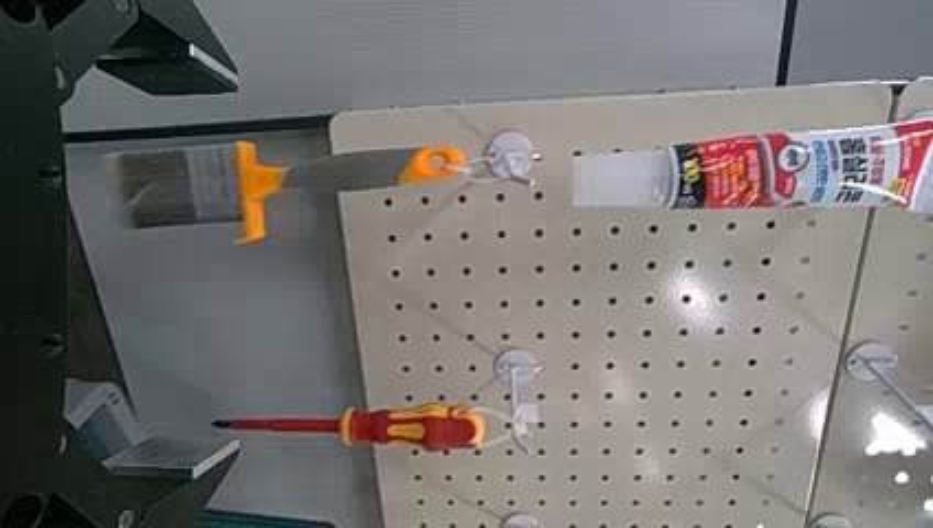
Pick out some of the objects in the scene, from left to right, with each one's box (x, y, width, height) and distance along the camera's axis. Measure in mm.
1. red screwdriver: [213, 403, 273, 48], 327 mm
2. white pegboard: [332, 86, 557, 442], 394 mm
3. white pegboard hook: [484, 132, 60, 55], 349 mm
4. red white sealant tube: [574, 119, 359, 92], 246 mm
5. white pegboard: [814, 211, 119, 317], 417 mm
6. white pegboard hook: [845, 343, 88, 88], 382 mm

